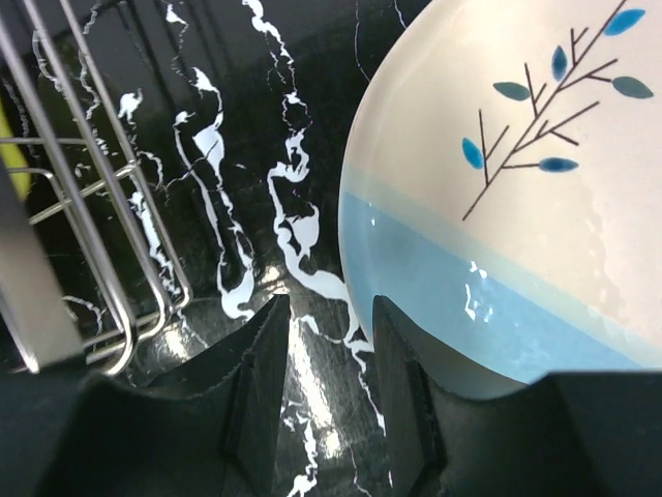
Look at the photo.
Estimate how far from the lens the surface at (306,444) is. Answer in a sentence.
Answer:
From the lens, the surface at (306,444) is about 202 millimetres away.
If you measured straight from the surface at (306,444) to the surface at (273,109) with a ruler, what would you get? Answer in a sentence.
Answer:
The actual distance between the surface at (306,444) and the surface at (273,109) is close to 163 millimetres.
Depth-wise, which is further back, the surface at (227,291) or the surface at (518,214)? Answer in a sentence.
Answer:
Of the surface at (227,291) and the surface at (518,214), the more distant from the viewpoint is the surface at (227,291).
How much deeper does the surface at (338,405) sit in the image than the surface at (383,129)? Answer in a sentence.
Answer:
The camera's distance to the surface at (338,405) is greater than its distance to the surface at (383,129) by 38 millimetres.
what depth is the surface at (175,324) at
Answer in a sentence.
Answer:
Measured from the camera, the surface at (175,324) is 209 millimetres away.
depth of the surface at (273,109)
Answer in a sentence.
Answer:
From the lens, the surface at (273,109) is about 185 millimetres away.
